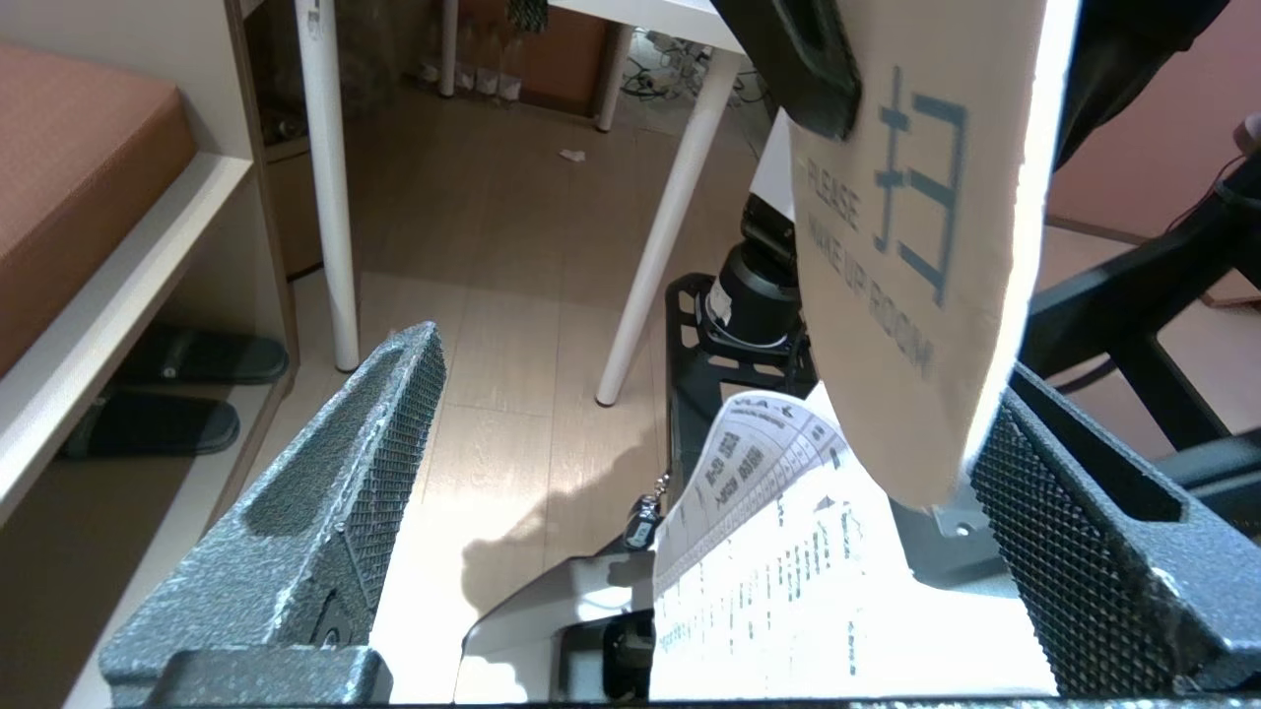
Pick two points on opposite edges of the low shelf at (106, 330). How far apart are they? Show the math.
Actual size ≈ 6.8 cm
Edges: (70, 303), (130, 347)
Size in pixels = sqrt((130 - 70)^2 + (347 - 303)^2) = 74 px
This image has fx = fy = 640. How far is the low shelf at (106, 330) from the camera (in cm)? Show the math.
Distance from the camera = focal length * actual size / size in pixels = 640 * 6.8 / 74 = 58.8 cm
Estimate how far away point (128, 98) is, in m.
0.662
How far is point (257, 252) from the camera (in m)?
0.882
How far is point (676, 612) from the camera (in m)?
0.456
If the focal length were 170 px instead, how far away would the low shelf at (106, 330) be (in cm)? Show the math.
Distance from the camera = focal length * actual size / size in pixels = 170 * 6.8 / 74 = 15.6 cm
